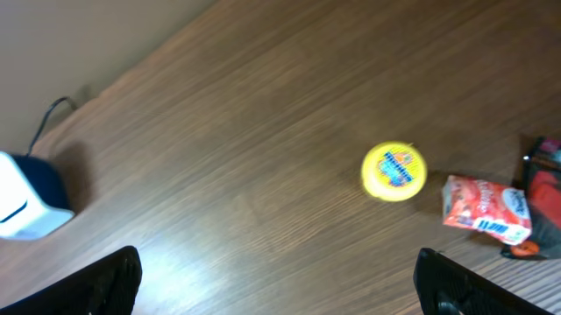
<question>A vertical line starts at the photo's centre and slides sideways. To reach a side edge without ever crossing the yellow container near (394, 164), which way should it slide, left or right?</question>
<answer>left</answer>
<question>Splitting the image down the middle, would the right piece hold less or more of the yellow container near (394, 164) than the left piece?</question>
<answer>more</answer>
